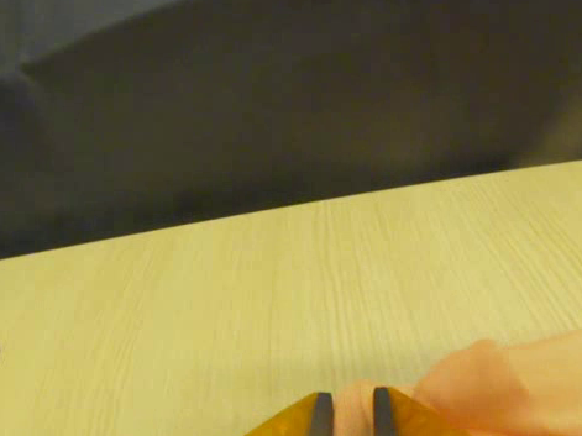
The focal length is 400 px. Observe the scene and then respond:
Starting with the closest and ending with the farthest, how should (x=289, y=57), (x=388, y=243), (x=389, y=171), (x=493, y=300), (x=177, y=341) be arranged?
1. (x=493, y=300)
2. (x=177, y=341)
3. (x=388, y=243)
4. (x=289, y=57)
5. (x=389, y=171)

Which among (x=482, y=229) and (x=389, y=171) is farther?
(x=389, y=171)

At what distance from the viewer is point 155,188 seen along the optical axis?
30.7 cm

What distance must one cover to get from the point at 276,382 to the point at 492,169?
24.2 cm

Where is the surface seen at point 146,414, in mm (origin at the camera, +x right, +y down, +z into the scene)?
(-72, 103, 157)

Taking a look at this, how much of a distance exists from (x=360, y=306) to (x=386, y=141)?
0.149m

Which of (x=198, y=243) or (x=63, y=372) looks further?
(x=198, y=243)

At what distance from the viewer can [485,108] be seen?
258 millimetres

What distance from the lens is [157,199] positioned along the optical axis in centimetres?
31.2

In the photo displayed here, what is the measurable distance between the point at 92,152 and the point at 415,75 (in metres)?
0.259

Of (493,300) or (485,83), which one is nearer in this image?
(493,300)

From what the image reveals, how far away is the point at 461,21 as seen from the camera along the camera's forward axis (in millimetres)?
227

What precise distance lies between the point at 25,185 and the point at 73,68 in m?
0.135

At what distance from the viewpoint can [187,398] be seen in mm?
161

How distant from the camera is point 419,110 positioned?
264mm

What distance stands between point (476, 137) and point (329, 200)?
125 millimetres

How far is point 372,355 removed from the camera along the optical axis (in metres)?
0.162

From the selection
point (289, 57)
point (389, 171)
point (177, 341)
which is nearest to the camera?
point (177, 341)

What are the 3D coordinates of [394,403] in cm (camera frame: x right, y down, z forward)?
(3.7, 7.9, 12.9)

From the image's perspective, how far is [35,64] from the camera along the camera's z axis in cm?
25.7

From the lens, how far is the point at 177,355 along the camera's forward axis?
186 mm

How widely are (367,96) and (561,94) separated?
0.159 m

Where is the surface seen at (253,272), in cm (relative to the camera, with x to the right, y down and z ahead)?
(-2.2, 3.6, 23.1)
